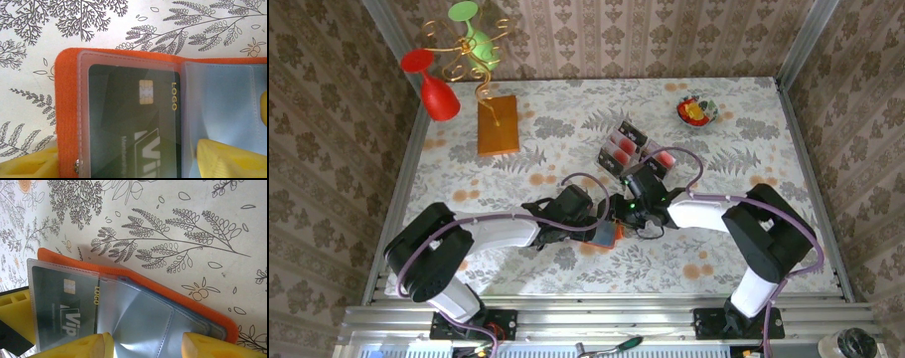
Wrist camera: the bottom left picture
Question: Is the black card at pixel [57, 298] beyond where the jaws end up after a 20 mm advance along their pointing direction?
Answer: yes

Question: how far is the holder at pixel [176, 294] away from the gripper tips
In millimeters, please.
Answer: roughly 31 mm

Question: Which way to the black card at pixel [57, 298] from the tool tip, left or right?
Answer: left

